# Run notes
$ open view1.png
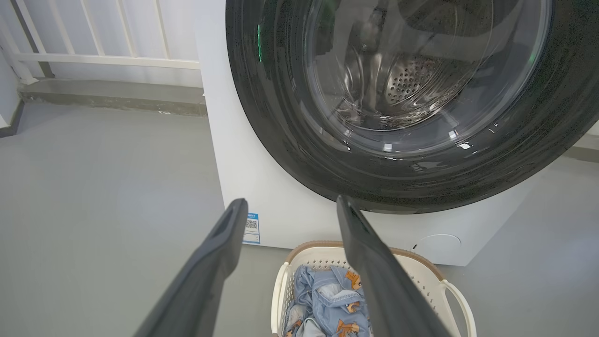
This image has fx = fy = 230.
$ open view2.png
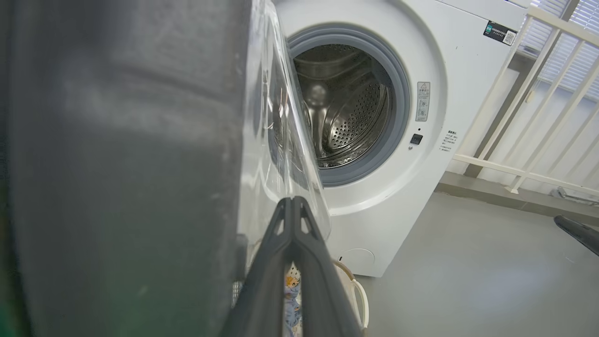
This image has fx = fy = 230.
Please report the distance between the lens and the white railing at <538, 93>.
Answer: 110.9 cm
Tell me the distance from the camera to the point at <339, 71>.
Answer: 44.8 cm
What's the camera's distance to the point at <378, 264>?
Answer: 65.4 cm
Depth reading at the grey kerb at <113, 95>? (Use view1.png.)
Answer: 113.5 cm
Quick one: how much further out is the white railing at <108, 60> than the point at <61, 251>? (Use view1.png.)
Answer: 56.2 cm
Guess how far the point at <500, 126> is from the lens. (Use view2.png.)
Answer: 120.5 cm
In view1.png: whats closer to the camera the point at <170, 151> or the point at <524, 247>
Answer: the point at <524, 247>
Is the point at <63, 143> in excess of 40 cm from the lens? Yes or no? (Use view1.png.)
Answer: yes
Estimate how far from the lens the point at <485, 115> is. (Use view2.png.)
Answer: 120.8 cm
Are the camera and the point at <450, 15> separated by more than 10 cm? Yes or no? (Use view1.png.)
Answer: yes
